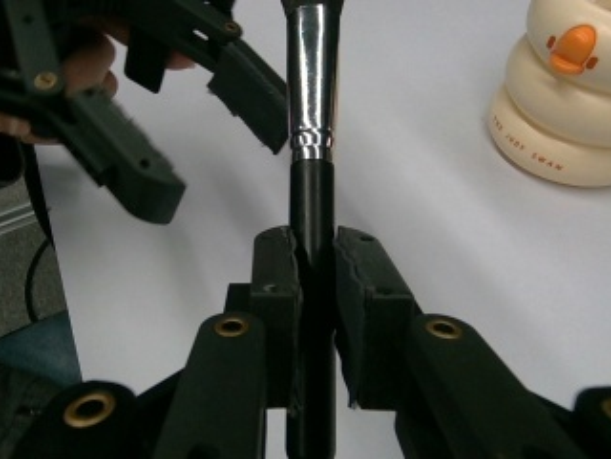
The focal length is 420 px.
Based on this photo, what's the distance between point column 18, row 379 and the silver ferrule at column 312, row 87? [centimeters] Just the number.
31.5
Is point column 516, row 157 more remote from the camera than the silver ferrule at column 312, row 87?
Yes
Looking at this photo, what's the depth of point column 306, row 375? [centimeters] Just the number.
8.5
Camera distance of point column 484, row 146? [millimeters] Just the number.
294
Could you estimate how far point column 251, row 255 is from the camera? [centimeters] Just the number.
25.0
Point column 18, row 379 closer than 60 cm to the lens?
Yes
